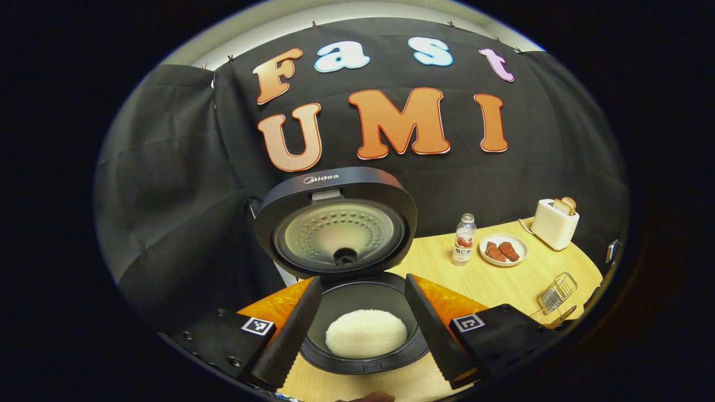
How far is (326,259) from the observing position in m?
0.302

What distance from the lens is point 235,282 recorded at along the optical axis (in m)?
0.626

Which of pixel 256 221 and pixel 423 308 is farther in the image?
pixel 256 221

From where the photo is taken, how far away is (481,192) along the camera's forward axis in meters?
0.597

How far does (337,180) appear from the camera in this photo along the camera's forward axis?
0.583 feet

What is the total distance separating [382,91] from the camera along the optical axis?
0.513 metres

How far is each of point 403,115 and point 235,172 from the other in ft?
2.780

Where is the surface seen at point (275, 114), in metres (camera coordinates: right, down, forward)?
(-0.344, -0.435, 0.609)

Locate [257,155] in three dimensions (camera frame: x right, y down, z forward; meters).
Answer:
(-0.481, -0.273, 0.736)

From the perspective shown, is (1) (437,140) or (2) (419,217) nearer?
(1) (437,140)

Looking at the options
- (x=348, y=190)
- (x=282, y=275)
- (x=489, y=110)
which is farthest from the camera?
(x=282, y=275)

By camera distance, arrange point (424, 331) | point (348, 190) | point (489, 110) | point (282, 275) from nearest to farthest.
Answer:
point (424, 331)
point (348, 190)
point (489, 110)
point (282, 275)

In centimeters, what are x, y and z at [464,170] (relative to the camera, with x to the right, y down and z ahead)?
(41.4, -15.2, 58.7)

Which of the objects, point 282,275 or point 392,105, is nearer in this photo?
point 392,105

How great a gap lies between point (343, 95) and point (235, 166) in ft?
2.174

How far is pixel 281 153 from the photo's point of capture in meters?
0.674

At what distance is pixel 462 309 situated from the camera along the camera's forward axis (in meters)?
0.075

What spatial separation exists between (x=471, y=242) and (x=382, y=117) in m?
0.546

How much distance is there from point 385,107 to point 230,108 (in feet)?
2.556

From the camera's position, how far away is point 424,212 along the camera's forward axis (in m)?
0.676

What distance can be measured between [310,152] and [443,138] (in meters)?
0.507

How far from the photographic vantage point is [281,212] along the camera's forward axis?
7.47 inches

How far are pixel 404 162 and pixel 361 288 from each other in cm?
50.0
